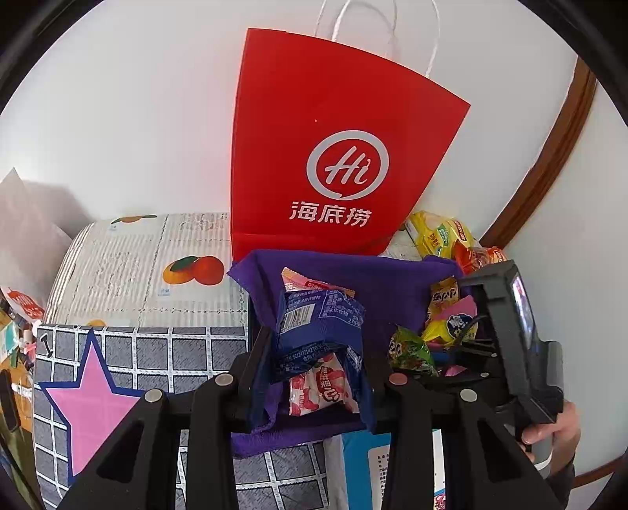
Next: the grey checked bedcover at column 188, row 349 or the purple cloth-lined bin at column 385, row 275, which is closer to the camera?
A. the grey checked bedcover
B. the purple cloth-lined bin
Answer: A
How far does the pink-and-white packet at column 320, row 388 lie from the point of view of this shot?
A. 20.4cm
B. 32.7cm
Answer: A
Relative to the camera, is the red paper bag at column 338, row 157 nearer than the blue box at column 361, row 459?
A. No
B. Yes
Answer: A
Nearer to camera: the point at column 455, row 348, or the blue snack packet at column 318, row 330?
A. the point at column 455, row 348
B. the blue snack packet at column 318, row 330
Answer: B
